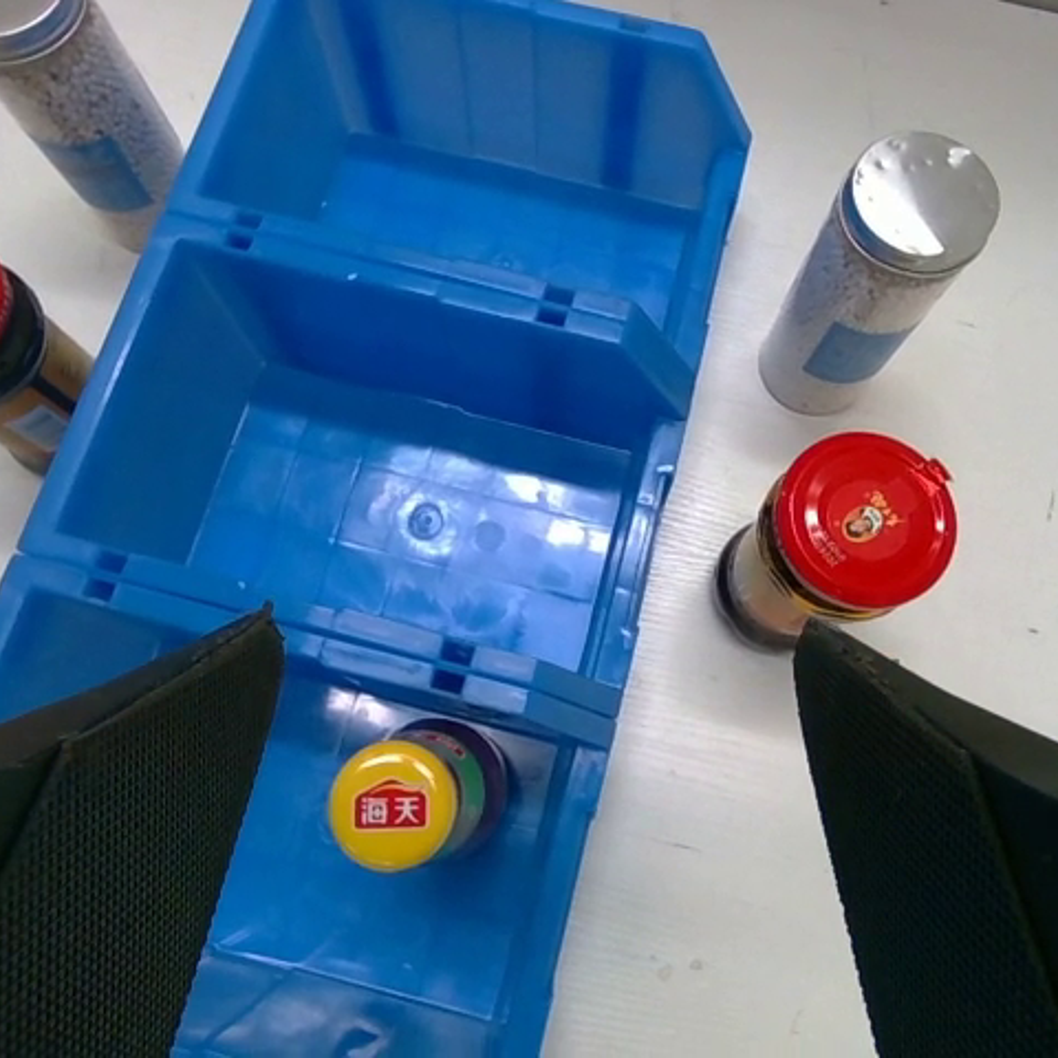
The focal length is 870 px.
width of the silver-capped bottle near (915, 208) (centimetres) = 6
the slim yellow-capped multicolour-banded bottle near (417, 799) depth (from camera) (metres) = 0.22
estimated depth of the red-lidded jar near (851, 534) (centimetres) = 31
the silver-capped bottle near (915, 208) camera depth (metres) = 0.32
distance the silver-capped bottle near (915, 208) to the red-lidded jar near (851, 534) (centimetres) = 13
